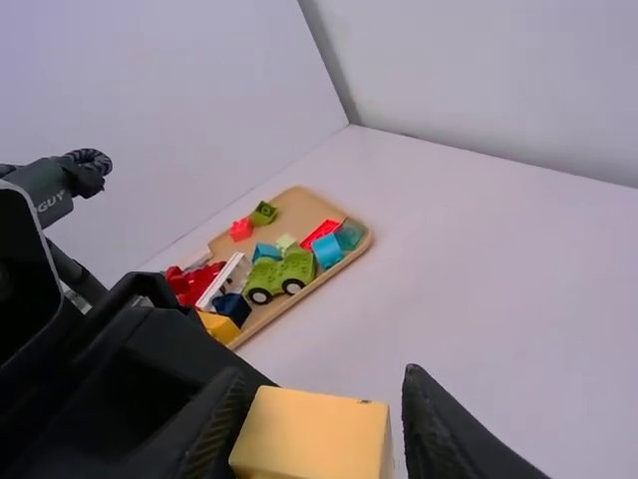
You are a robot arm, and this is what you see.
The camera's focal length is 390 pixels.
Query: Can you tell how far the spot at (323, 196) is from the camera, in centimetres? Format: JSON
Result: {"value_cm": 65.7}
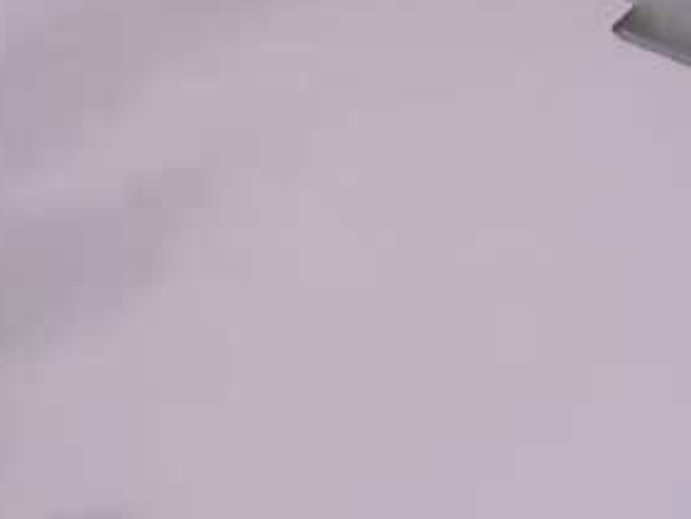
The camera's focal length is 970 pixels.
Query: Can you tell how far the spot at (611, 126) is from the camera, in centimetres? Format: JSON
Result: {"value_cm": 43.8}
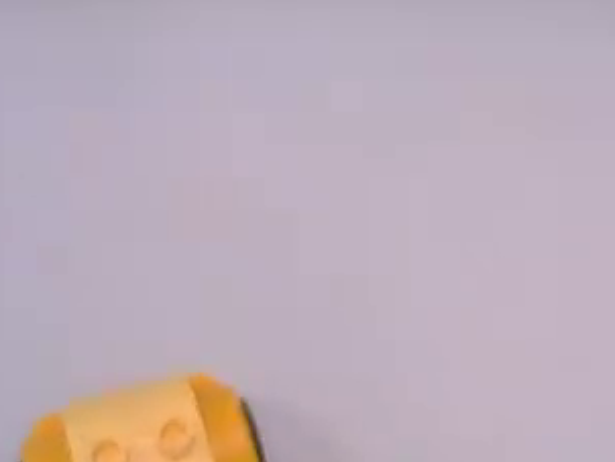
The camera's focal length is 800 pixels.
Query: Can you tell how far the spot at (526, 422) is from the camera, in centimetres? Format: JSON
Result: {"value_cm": 25.7}
